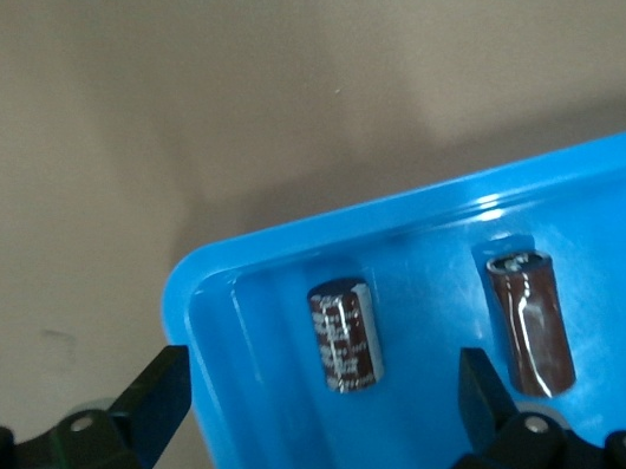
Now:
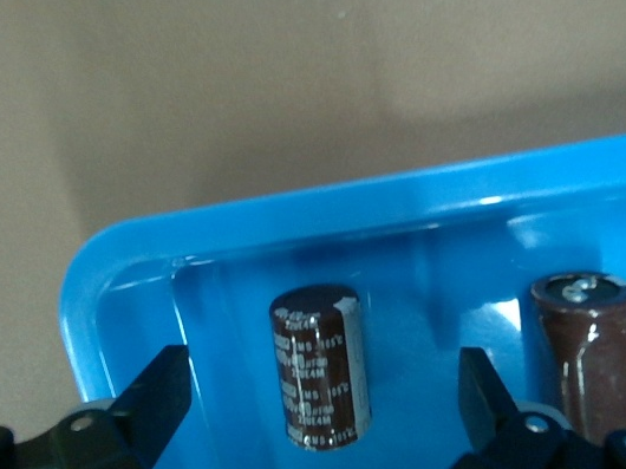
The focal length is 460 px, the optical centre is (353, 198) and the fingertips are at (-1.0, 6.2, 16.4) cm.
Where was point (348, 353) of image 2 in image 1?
[364, 321]
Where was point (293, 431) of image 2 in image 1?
[331, 380]
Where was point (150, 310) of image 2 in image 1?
[220, 307]
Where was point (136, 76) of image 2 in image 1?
[197, 145]
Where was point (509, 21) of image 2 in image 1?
[450, 86]
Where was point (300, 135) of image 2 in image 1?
[316, 174]
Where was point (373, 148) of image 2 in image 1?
[369, 178]
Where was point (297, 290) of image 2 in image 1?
[324, 283]
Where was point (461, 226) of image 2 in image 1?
[434, 227]
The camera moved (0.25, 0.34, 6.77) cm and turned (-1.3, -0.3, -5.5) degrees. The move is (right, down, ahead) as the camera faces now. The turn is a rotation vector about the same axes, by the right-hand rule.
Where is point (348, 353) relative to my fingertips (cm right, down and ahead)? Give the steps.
Match in image 1: (364, 321)
Lens distortion: small
Corrected for the turn = (364, 321) rotated by (1.3, 0.3, 5.5) degrees = (355, 311)
Parallax in y = 311 - 353 = -42 px
Pixels from centre = 311 - 198 = 113 px
Depth = (focal length * move down - pixels from centre * move ahead) / parallax = (460 * 0.34 - 113 * 6.77) / (-42) = (156.4 - 765.01) / (-42) = -608.61 / (-42) = 14.5 cm
Right of the camera = (x - centre x) * depth / focal length = (348 - 353) * 14.5 / 460 = -0.2 cm
Down from the camera = (y - centre y) * depth / focal length = (353 - 198) * 14.5 / 460 = 4.9 cm
Offset = (right, down, depth) - fingertips = (-0.2, 4.9, 14.5) - (-1.0, 6.2, 16.4) = (0.8, -1.3, -1.9) cm
Between the fingers? maybe
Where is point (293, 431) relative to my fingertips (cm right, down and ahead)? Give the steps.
Match in image 1: (331, 380)
Lens distortion: small
Corrected for the turn = (331, 380) rotated by (1.3, 0.3, 5.5) degrees = (317, 365)
Parallax in y = 365 - 431 = -66 px
Pixels from centre = 365 - 198 = 167 px
Depth = (focal length * move down - pixels from centre * move ahead) / parallax = (460 * 0.34 - 167 * 6.77) / (-66) = (156.4 - 1130.59) / (-66) = -974.19 / (-66) = 14.8 cm
Right of the camera = (x - centre x) * depth / focal length = (293 - 353) * 14.8 / 460 = -1.9 cm
Down from the camera = (y - centre y) * depth / focal length = (431 - 198) * 14.8 / 460 = 7.5 cm
Offset = (right, down, depth) - fingertips = (-1.9, 7.5, 14.8) - (-1.0, 6.2, 16.4) = (-0.9, 1.3, -1.6) cm
Between the fingers? maybe
